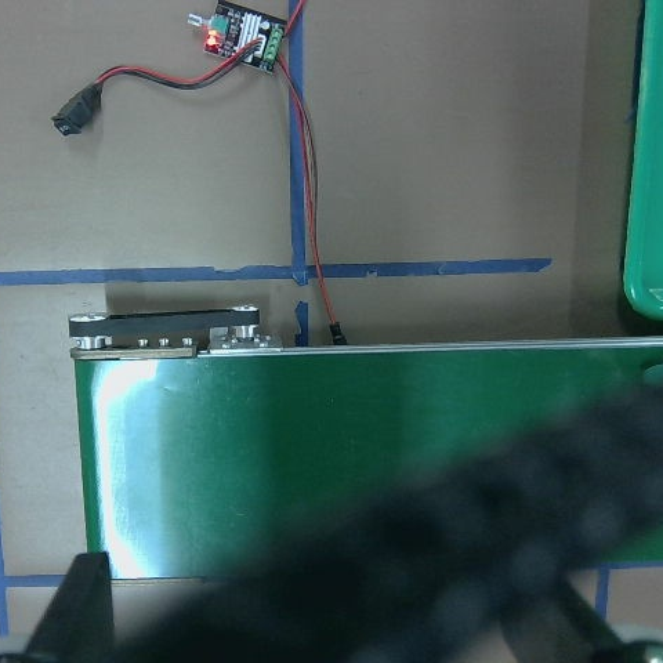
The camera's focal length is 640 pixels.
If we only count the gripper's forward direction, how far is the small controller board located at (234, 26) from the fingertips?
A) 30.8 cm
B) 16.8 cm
A)
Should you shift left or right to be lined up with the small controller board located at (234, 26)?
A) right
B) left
B)
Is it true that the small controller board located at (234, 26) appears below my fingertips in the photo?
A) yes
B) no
B)
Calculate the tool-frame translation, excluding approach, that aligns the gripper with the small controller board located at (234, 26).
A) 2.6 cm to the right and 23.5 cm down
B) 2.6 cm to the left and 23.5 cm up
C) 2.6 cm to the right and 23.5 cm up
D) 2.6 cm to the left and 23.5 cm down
B)
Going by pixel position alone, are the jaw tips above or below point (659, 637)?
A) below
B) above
B)
